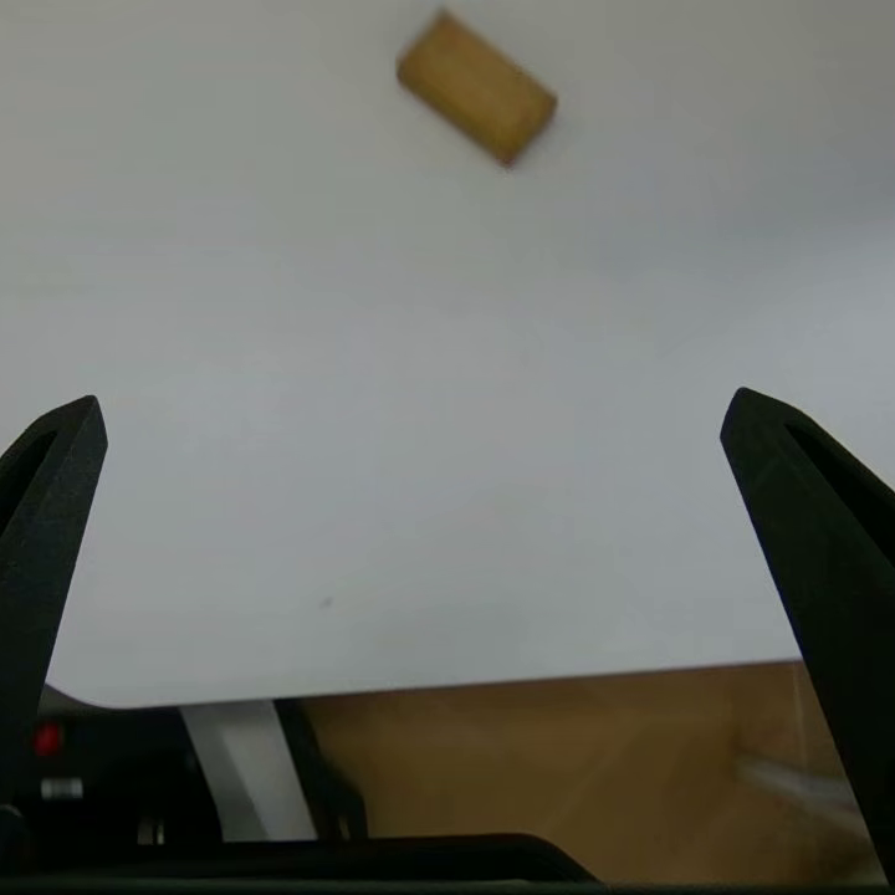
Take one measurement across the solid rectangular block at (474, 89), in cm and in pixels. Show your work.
True size ~ 3.4 cm
Edge pixels: (448, 123), (504, 52)
Apparent size = sqrt((504 - 448)**2 + (123 - 52)**2) = 90 px
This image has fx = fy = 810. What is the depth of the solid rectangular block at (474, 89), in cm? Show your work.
Distance from the camera = focal length * true size / apparent size = 810 * 3.4 / 90 = 30.6 cm
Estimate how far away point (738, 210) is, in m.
0.31
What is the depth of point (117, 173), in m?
0.32
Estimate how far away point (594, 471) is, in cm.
30.4
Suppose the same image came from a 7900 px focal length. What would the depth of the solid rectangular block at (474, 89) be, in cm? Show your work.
Distance from the camera = focal length * true size / apparent size = 7900 * 3.4 / 90 = 298.4 cm
